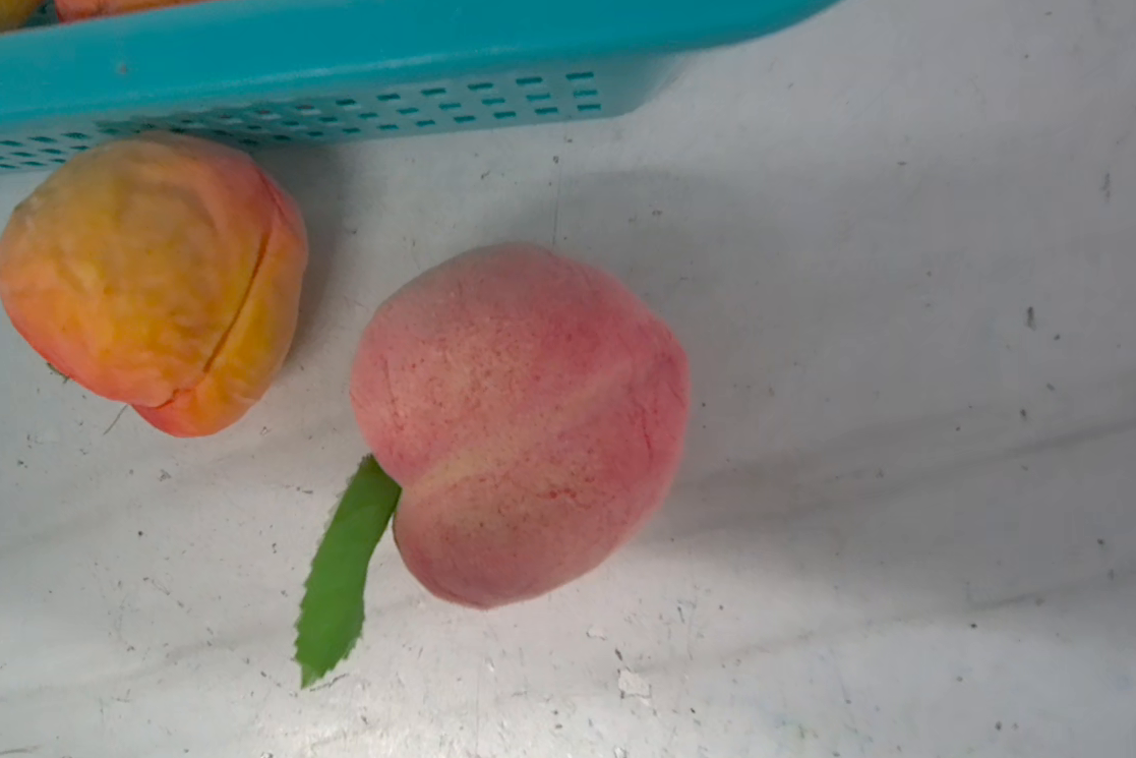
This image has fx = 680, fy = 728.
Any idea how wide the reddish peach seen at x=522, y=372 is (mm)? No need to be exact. 66 millimetres
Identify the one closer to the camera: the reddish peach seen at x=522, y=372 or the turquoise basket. the turquoise basket
